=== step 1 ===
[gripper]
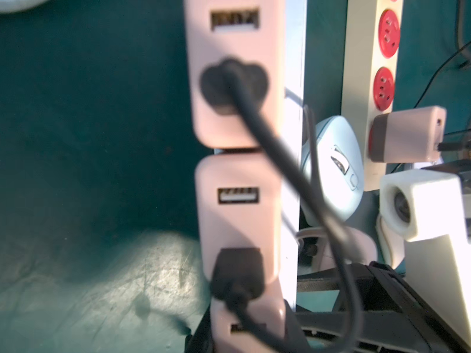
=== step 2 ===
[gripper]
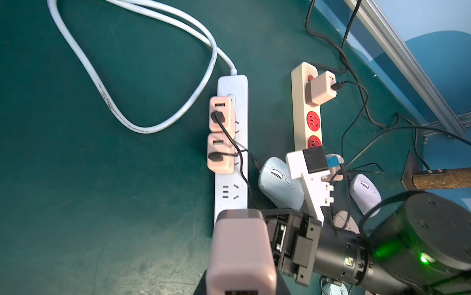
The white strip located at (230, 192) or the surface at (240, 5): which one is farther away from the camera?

surface at (240, 5)

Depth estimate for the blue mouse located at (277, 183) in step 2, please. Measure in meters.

0.278

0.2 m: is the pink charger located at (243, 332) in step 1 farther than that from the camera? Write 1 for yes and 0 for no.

0

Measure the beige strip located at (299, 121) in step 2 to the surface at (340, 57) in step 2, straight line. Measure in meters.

0.252

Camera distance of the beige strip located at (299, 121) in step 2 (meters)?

0.348

